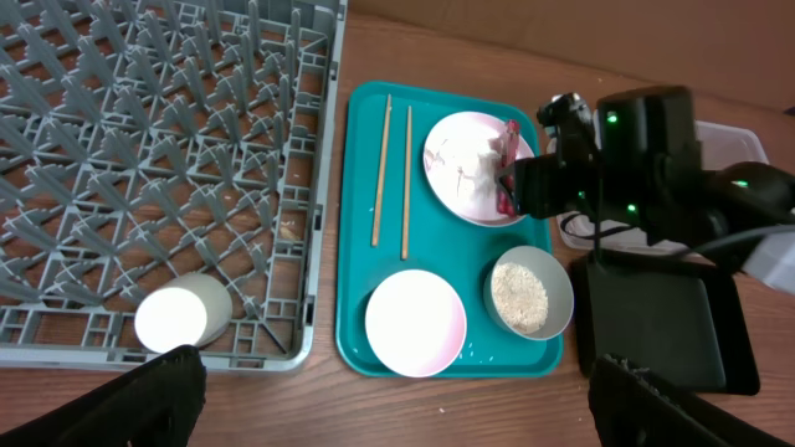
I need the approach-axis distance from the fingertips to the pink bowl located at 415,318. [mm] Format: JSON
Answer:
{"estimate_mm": 313}
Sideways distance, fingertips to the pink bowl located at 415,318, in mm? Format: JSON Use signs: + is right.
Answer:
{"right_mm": 20}
